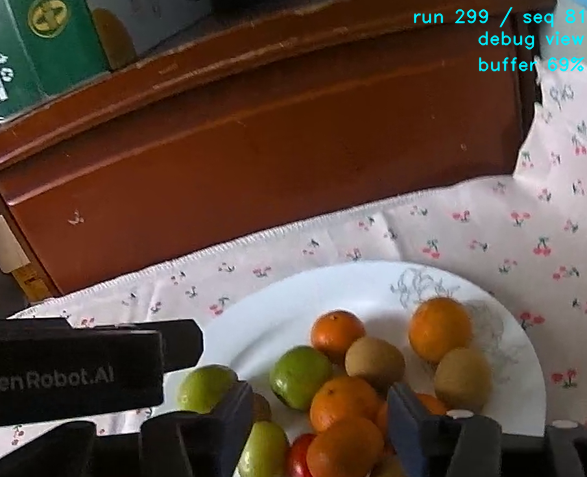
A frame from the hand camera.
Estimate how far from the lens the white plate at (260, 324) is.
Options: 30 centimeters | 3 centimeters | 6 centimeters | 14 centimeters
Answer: 30 centimeters
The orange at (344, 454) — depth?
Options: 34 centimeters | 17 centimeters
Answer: 17 centimeters
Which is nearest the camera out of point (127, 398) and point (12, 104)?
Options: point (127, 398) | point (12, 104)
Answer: point (127, 398)
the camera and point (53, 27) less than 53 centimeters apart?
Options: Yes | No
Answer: Yes
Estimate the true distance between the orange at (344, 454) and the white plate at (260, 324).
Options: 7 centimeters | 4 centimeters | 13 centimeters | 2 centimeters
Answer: 13 centimeters
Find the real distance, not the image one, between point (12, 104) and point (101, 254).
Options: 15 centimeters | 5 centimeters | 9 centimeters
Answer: 15 centimeters
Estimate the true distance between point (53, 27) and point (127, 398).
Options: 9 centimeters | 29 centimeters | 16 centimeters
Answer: 29 centimeters
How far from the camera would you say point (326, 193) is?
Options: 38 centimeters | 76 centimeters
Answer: 38 centimeters
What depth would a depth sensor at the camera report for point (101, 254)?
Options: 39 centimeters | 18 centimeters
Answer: 39 centimeters
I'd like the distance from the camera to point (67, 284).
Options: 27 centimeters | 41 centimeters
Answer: 41 centimeters
